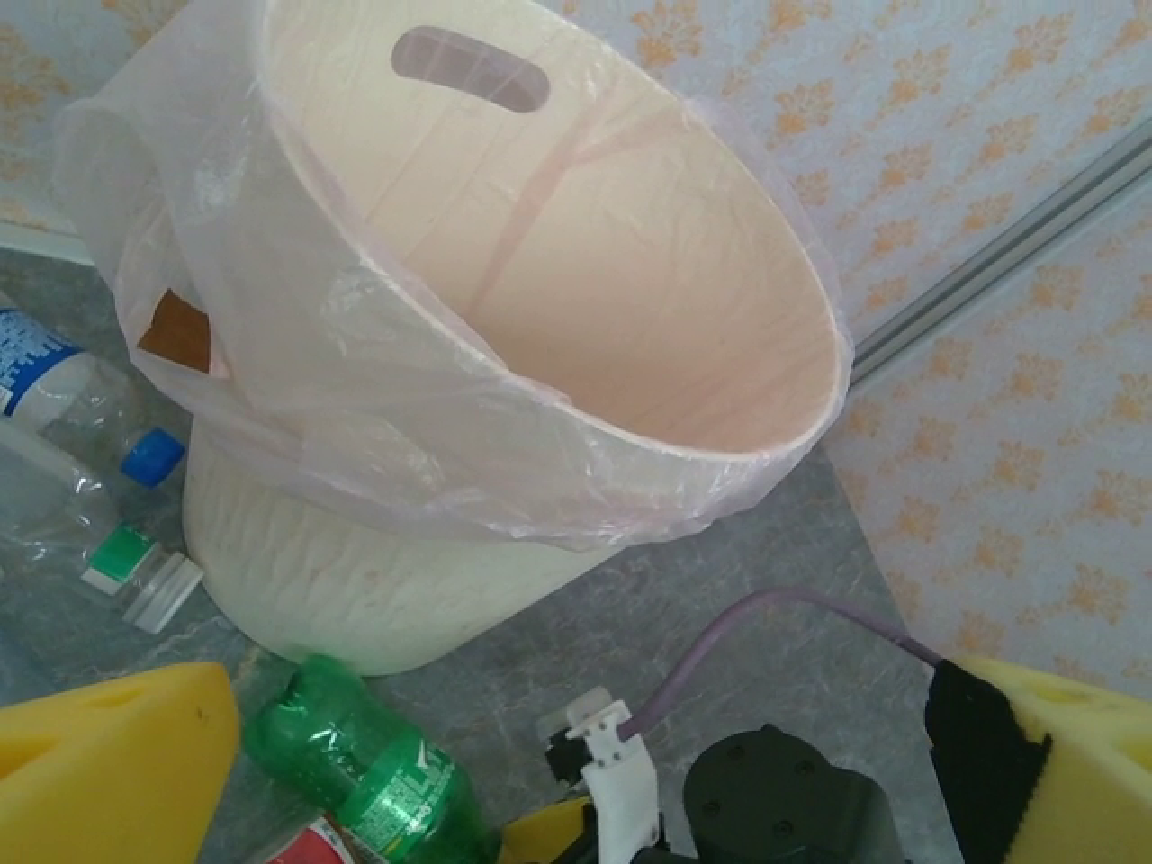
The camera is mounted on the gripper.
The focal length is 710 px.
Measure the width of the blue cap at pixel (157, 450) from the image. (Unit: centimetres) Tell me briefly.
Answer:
For the blue cap at pixel (157, 450), the width is 3.1 centimetres.
